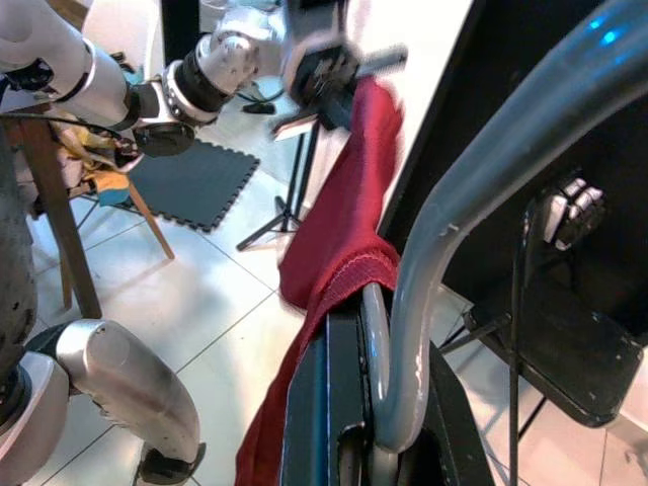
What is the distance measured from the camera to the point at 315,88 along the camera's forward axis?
332 millimetres

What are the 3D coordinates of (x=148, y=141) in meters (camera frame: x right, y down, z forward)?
(-0.185, -0.104, 0.440)

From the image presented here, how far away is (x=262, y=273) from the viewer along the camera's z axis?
1.35 metres

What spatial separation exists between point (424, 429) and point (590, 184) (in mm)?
1134

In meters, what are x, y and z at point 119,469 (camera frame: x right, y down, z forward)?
(-0.443, 0.513, 0.905)

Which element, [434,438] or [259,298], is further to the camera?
[259,298]

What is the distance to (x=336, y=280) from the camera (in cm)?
9.2

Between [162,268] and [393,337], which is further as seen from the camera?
[162,268]

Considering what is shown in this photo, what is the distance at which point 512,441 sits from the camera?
3.064ft

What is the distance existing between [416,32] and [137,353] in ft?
3.02

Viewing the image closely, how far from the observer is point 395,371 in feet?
0.20

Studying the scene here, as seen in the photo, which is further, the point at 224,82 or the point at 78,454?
the point at 78,454

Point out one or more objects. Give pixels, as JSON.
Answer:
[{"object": "hanger", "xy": [477, 214]}]

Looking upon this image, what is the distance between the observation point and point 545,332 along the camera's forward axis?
938 mm

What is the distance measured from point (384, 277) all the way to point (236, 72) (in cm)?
34.2

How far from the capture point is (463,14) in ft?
3.02

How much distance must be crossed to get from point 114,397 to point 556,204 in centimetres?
88.9

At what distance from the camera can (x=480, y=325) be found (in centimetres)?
93.3
